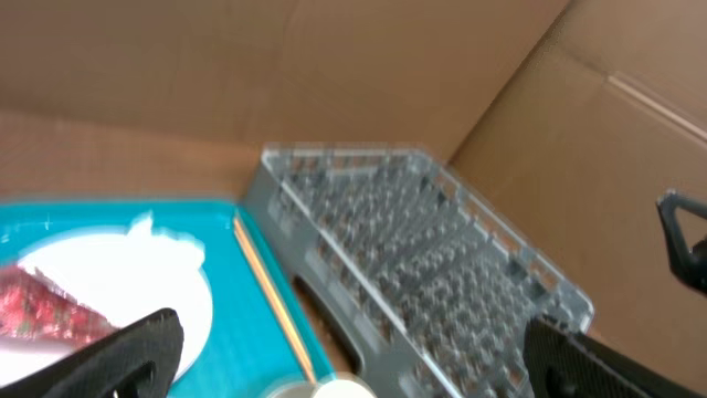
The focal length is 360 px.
Looking through the camera, point column 525, row 53 is about nine hundred nine millimetres away.
Of point column 295, row 310 and point column 455, row 191, the one farther from the camera is point column 455, row 191.
Seen from the camera, point column 24, row 273 lies at a depth of two hundred ninety-six millimetres.
The distance from point column 525, row 53 to point column 339, row 169 is six hundred four millimetres.
